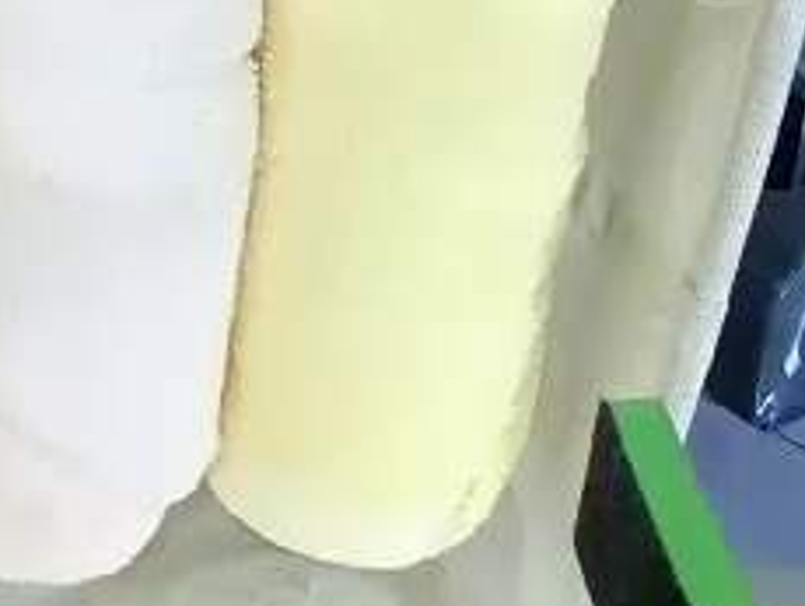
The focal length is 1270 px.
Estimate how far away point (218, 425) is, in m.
0.28
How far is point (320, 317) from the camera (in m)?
0.26
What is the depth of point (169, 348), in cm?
25.2
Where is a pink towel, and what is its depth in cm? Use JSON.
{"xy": [57, 103], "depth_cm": 21.7}
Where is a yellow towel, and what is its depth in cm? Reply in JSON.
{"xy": [442, 103], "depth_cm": 23.6}
